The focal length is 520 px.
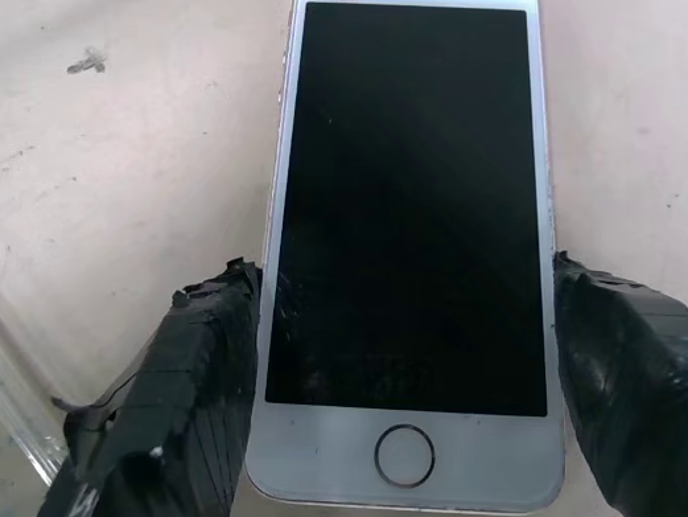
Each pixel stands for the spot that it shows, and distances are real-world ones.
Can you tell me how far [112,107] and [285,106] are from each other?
40 mm

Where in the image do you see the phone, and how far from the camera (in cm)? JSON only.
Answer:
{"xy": [411, 221], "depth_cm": 9.9}

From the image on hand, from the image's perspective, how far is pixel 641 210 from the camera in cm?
10.7

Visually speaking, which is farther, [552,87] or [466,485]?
[552,87]

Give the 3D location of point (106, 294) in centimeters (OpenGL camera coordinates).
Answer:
(-4.7, -0.7, -10.4)

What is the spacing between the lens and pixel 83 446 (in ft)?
0.20

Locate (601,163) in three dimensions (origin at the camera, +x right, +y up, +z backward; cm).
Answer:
(5.5, 2.1, -11.0)

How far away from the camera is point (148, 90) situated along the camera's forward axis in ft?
0.38

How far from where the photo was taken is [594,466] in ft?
0.27

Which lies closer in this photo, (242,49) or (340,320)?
(340,320)

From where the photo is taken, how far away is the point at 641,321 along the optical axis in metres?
0.07

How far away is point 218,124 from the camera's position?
113 millimetres

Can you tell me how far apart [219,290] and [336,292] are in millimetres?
21

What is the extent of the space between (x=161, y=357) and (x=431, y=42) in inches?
3.38

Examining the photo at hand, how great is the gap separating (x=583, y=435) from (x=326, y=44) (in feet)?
0.30

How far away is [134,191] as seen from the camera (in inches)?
4.34

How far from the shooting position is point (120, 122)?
0.376 feet
